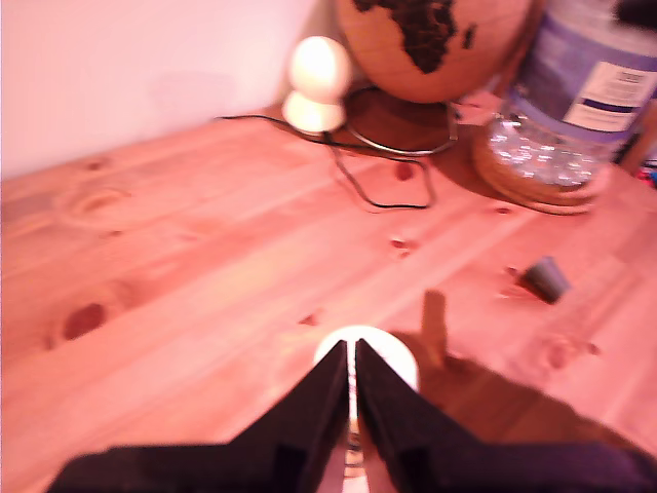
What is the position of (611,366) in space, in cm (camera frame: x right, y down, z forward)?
(25.9, 10.5, 44.6)

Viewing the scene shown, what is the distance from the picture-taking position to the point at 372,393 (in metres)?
0.10

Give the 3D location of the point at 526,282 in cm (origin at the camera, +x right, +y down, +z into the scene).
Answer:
(20.2, 2.9, 50.4)

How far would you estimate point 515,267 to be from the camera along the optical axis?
20.41 inches

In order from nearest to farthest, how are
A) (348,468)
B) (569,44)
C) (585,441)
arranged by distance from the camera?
(348,468) < (585,441) < (569,44)

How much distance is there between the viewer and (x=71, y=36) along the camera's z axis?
1.438 feet

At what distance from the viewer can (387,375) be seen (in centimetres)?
10.7

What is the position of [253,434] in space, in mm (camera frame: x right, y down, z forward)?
(-15, 32, 84)

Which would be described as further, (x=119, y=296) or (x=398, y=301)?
(x=398, y=301)

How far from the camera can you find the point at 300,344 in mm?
407

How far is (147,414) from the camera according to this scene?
1.132ft

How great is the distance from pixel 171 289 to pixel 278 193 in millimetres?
172

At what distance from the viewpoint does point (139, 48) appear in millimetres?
487

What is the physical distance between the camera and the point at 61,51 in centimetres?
44.2

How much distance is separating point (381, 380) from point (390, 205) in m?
0.46

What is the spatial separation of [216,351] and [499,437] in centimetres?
24.3

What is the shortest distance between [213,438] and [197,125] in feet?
1.32

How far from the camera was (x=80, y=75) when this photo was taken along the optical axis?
46.9cm

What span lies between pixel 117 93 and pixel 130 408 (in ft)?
1.12

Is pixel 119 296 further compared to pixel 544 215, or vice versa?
pixel 544 215

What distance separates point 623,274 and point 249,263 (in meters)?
0.42

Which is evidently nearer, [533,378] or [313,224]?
[533,378]

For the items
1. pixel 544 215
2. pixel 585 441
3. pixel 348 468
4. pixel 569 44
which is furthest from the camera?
pixel 544 215
